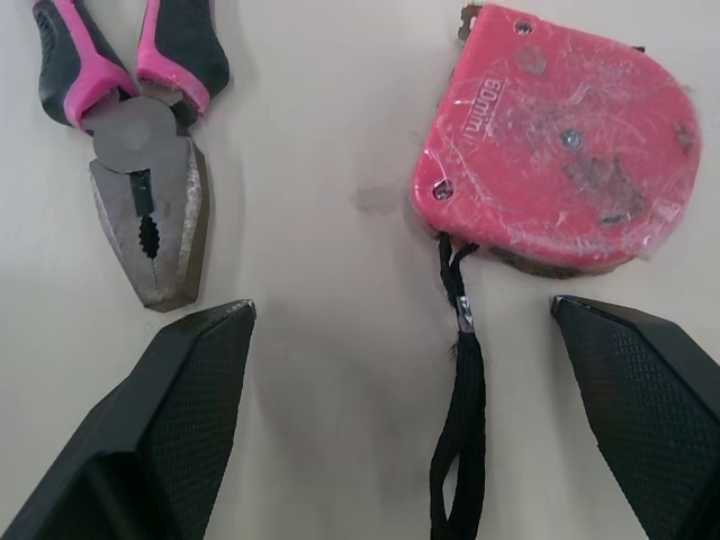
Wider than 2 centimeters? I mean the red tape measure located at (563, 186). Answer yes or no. yes
